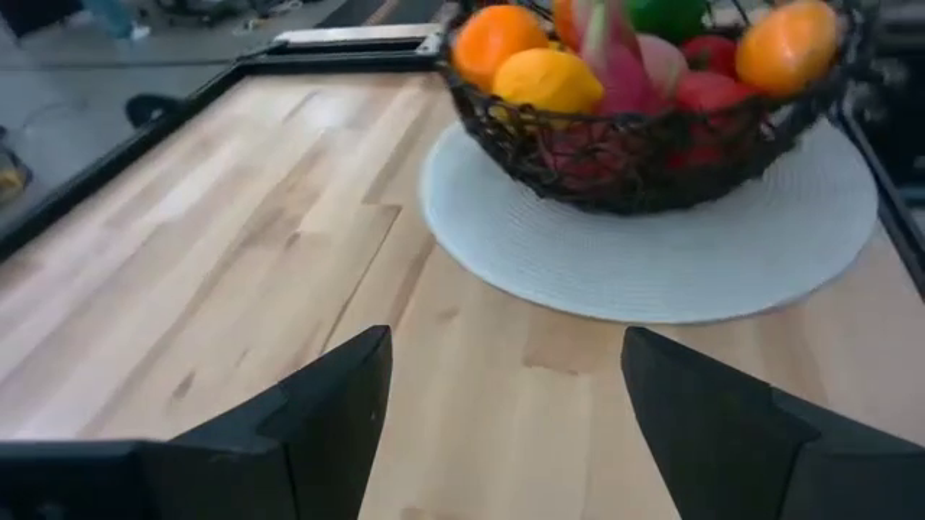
Q: Suppose the frame were flipped horizontally; would the yellow fruit at (x=544, y=78) then be leftward of the red fruit at (x=708, y=49)?
A: No
Q: Which way should the camera pan to bring the red fruit at (x=708, y=49) to the middle of the frame: left or right?
A: Right
